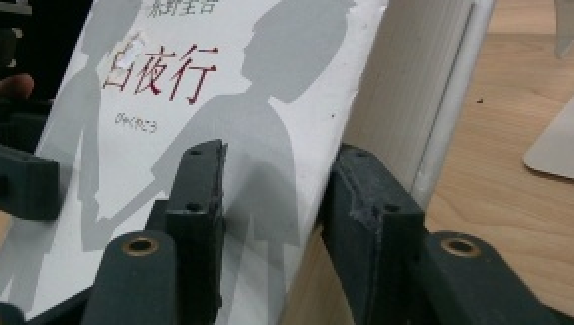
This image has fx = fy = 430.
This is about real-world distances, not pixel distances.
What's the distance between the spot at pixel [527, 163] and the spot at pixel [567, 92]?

roughly 6.6 cm

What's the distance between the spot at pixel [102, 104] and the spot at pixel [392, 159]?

roughly 11.0 cm

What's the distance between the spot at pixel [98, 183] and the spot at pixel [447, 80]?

roughly 11.4 cm

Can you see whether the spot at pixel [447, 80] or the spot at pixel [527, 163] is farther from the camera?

the spot at pixel [527, 163]

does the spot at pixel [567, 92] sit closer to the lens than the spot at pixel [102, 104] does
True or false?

false

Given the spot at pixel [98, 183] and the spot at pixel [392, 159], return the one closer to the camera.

the spot at pixel [392, 159]

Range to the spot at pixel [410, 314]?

roughly 7.2 cm

